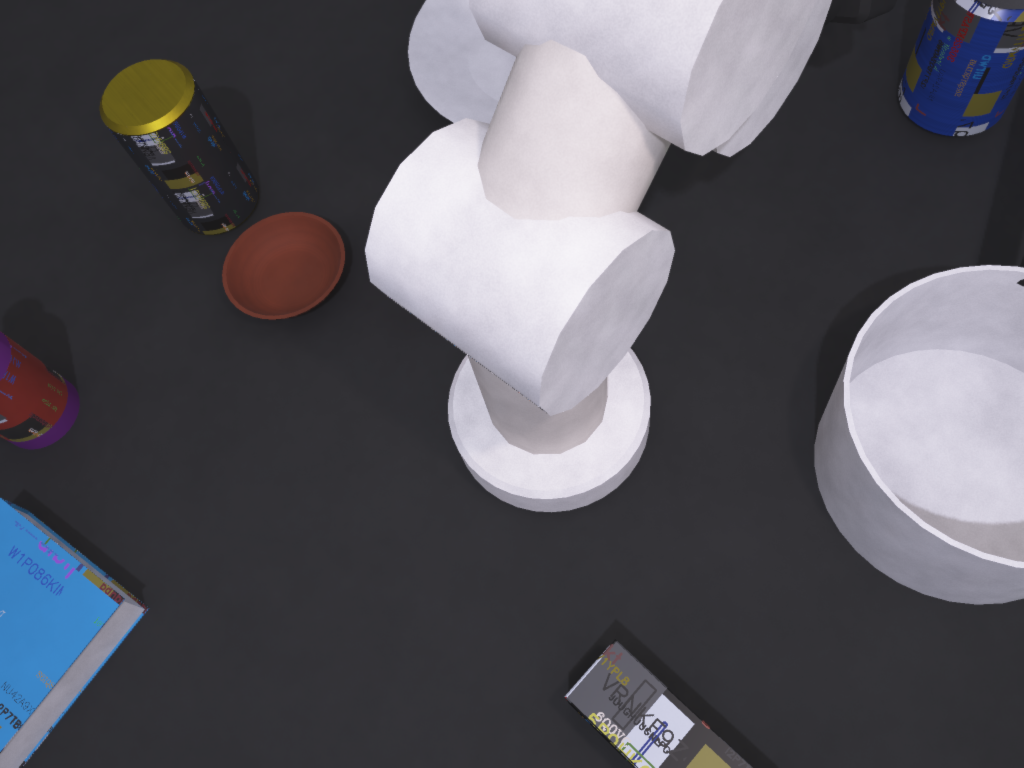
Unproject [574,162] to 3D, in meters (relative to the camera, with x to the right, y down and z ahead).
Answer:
(0.025, -0.089, 0.350)

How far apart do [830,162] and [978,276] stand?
184mm

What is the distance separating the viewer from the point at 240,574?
0.561 metres

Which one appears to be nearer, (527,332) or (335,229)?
(527,332)

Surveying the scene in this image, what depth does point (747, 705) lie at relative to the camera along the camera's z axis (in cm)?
49.2

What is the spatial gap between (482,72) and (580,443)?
0.348 m

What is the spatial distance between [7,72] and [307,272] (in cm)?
38.6

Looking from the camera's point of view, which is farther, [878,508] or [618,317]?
[878,508]

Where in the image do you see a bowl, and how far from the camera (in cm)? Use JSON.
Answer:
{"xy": [283, 265], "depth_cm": 65.5}

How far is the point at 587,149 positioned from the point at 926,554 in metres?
0.279

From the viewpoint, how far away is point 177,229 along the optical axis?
0.687 metres

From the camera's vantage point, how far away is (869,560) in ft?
1.688

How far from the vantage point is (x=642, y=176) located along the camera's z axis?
0.366 metres

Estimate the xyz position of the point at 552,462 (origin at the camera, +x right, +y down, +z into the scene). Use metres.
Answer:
(0.025, 0.048, 0.530)

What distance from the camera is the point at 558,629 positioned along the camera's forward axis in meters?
0.522

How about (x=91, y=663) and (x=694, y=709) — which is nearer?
(x=694, y=709)

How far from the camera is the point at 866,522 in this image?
48.2 cm

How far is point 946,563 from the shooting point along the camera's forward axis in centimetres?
44.8
